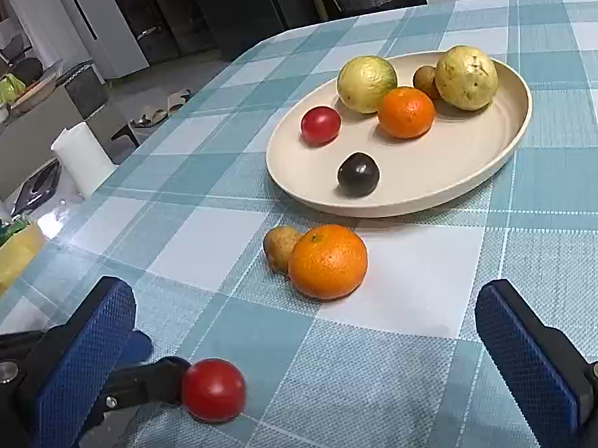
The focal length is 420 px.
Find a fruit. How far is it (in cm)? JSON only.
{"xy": [328, 262], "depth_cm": 23.3}
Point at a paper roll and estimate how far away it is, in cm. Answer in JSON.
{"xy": [77, 149], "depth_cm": 68.1}
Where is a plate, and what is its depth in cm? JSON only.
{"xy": [463, 149], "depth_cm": 30.8}
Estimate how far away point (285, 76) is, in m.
0.585
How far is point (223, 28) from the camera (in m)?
2.563
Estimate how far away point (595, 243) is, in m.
0.201
